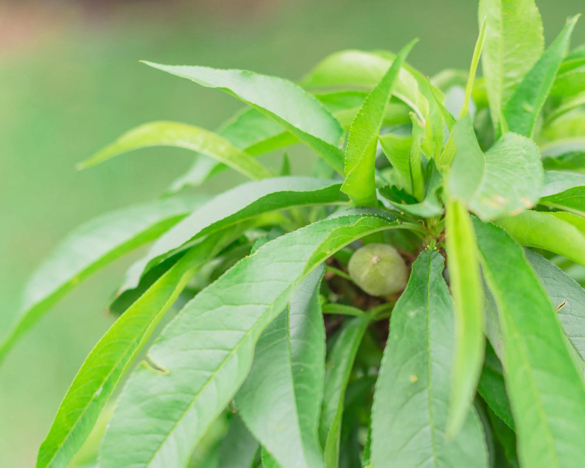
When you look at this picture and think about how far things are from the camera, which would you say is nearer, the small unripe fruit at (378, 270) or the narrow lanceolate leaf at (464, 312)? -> narrow lanceolate leaf
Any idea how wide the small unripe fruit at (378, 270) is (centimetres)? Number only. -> 2.5
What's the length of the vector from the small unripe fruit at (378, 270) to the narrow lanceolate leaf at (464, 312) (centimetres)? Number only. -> 11.7
